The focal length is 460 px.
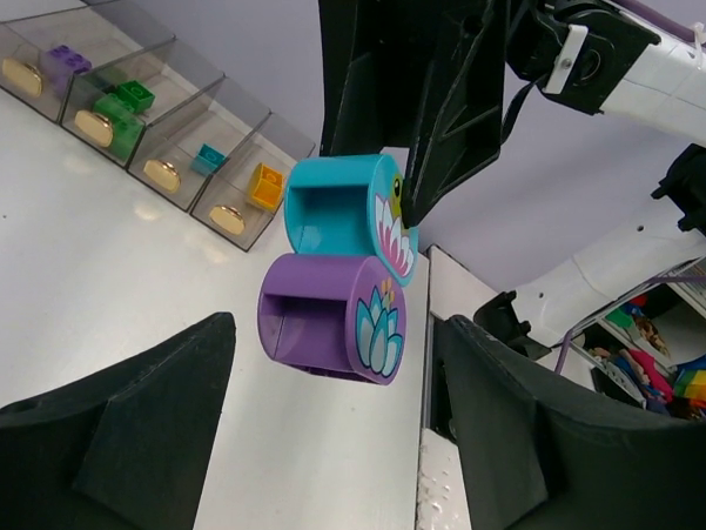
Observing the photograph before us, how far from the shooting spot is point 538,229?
80.6 cm

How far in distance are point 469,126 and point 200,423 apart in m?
0.171

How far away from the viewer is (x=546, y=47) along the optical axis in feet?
0.879

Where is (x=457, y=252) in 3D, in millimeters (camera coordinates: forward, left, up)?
(856, -195, 24)

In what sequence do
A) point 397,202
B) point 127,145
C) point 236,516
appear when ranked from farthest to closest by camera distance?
point 127,145 > point 236,516 > point 397,202

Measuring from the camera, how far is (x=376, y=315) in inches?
5.89

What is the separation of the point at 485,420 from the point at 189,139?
0.590 m

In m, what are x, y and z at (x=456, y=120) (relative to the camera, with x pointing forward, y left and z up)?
(0.198, -0.045, 0.062)

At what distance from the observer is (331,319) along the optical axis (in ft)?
0.457

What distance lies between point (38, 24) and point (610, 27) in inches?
21.08

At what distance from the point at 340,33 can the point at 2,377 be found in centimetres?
31.3

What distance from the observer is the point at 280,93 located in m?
0.731

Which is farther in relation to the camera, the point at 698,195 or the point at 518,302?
the point at 518,302

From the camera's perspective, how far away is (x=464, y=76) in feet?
0.592

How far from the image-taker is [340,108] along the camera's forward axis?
19.2cm

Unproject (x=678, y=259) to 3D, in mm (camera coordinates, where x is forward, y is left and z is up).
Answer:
(434, -311, 6)

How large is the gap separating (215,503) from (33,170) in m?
0.342

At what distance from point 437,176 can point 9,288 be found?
0.342 metres

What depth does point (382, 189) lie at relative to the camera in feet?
0.502

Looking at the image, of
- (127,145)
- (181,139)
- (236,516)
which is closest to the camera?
(236,516)

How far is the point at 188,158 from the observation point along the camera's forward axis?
1.558 ft

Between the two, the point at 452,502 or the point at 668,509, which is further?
the point at 452,502

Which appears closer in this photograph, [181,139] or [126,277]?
[126,277]
